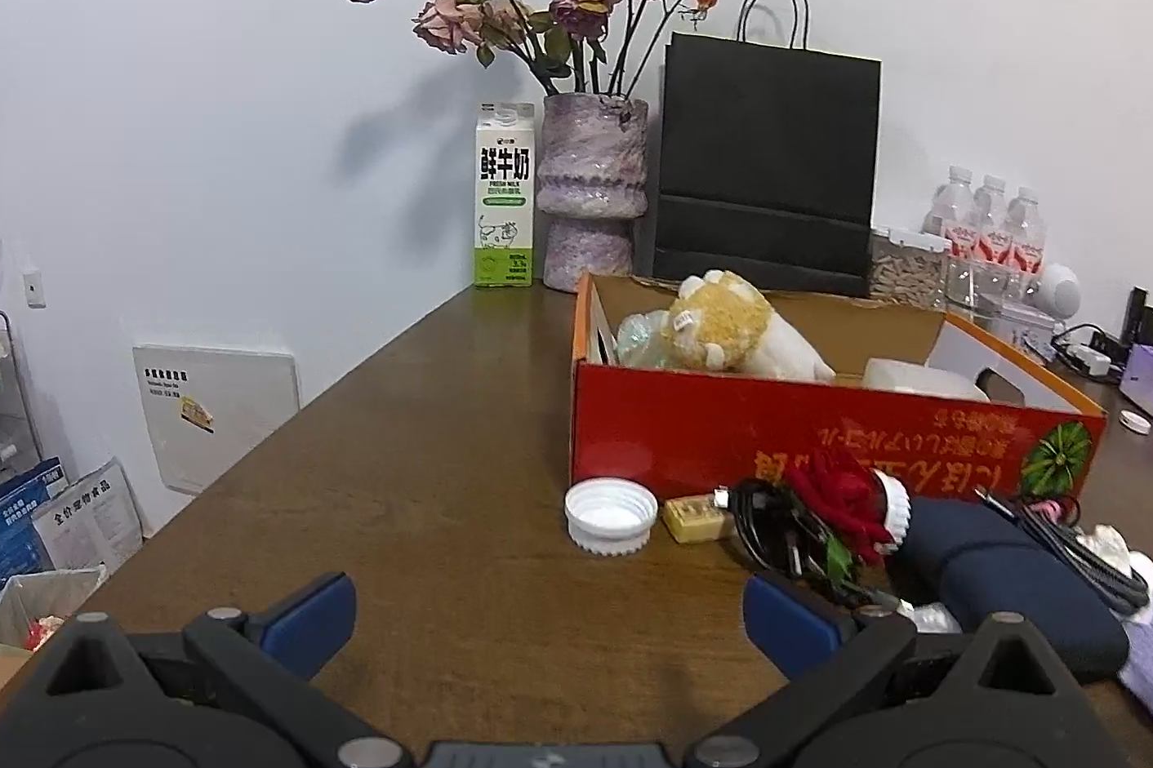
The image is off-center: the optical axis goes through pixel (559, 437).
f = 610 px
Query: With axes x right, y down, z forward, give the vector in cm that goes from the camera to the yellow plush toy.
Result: (11.2, -6.3, 37.2)
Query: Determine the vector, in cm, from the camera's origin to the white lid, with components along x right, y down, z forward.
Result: (2.7, 4.0, 26.6)
